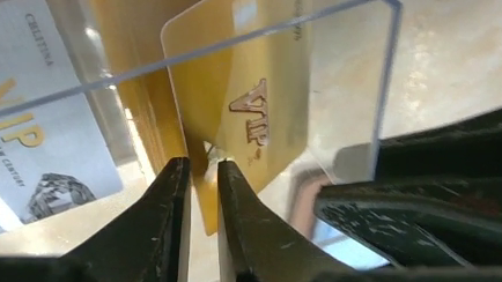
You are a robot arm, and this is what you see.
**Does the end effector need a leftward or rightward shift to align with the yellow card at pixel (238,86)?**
Right

